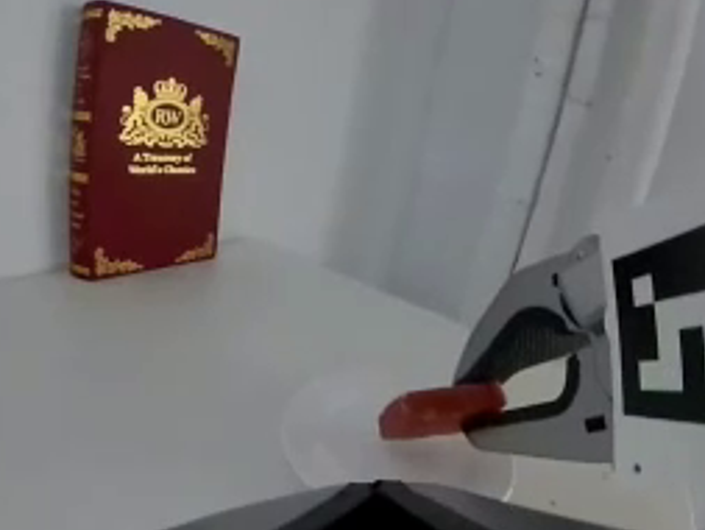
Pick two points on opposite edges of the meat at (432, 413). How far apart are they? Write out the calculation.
Physical span: about 7.1 cm
Endpoints: (376, 421), (503, 404)
Apparent span = sqrt((503 - 376)^2 + (421 - 404)^2) = 128 px
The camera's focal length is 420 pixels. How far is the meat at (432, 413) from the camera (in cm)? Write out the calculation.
Depth = focal length * physical span / apparent span = 420 * 7.1 / 128 = 23.3 cm
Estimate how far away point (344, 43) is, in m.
0.646
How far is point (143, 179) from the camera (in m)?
0.404
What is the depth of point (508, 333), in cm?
21.8
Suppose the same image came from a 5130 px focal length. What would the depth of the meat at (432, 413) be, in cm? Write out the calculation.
Depth = focal length * physical span / apparent span = 5130 * 7.1 / 128 = 284.6 cm
